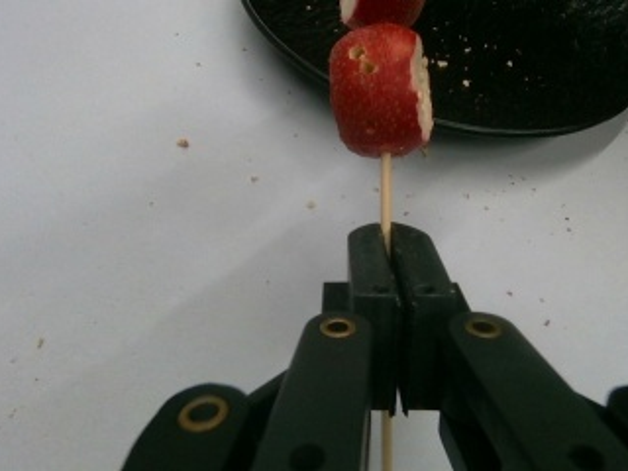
camera to the point at [224, 397] distance pls
Answer in cm. Leave out the unit. 6.1
I'd like the distance from the camera to the point at [161, 138]. Answer in cm. Leave out the unit. 17.0
Which is closest to the camera between the point at [189, 53] and the point at [389, 305]? point at [389, 305]
